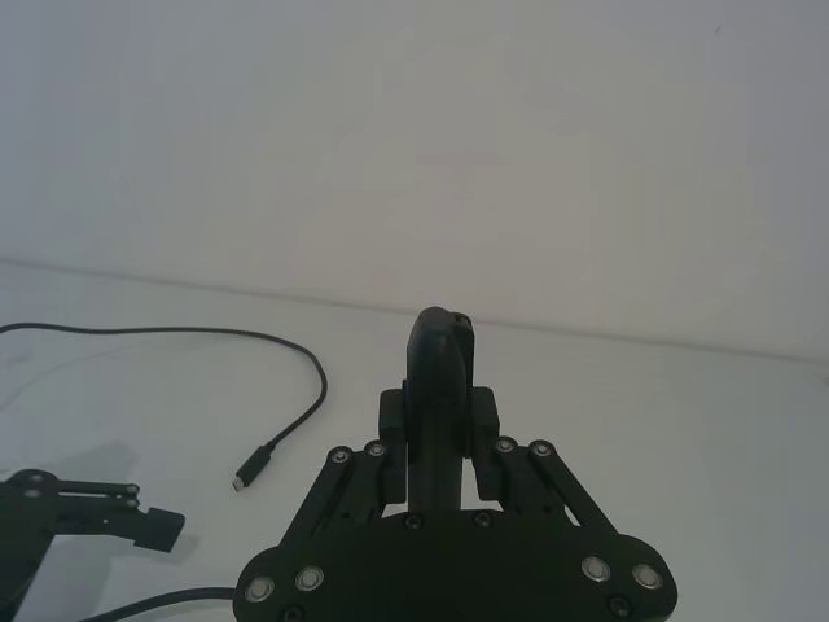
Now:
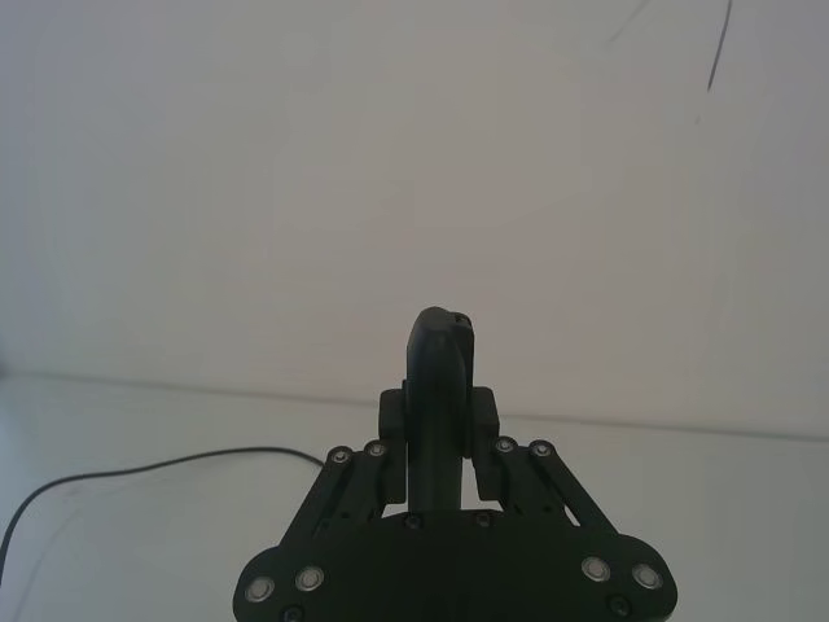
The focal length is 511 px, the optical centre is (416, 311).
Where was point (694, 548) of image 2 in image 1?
[672, 428]
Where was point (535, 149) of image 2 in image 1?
[559, 39]
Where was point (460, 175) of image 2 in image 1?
[479, 59]
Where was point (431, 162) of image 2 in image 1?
[451, 42]
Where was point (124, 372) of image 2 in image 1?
[78, 254]
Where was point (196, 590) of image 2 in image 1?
[178, 441]
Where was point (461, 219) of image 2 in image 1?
[473, 108]
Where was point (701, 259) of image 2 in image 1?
[698, 172]
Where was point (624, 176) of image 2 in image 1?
[641, 78]
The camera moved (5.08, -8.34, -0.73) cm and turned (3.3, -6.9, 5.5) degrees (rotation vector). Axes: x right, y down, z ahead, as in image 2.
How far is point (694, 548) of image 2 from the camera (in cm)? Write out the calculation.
In image 1: (672, 428)
Lens distortion: small
With the camera's turn undone = (672, 428) rotated by (-3.3, 6.9, -5.5) degrees = (772, 439)
Shift in y = 439 - 548 = -109 px
Pixels from centre = 439 - 311 = 128 px
Depth = (focal length * move down - pixels from centre * move ahead) / shift = (511 * (-8.34) - 128 * (-0.73)) / (-109) = (-4261.74 - (-93.44)) / (-109) = -4168.3 / (-109) = 38.2 cm
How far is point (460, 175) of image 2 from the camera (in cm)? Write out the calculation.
In image 1: (479, 59)
Lens distortion: small
With the camera's turn undone = (479, 59) rotated by (-3.3, 6.9, -5.5) degrees = (517, 82)
Shift in y = 82 - 175 = -93 px
Pixels from centre = 82 - 311 = -229 px
Depth = (focal length * move down - pixels from centre * move ahead) / shift = (511 * (-8.34) - (-229) * (-0.73)) / (-93) = (-4261.74 - 167.17) / (-93) = -4428.91 / (-93) = 47.6 cm
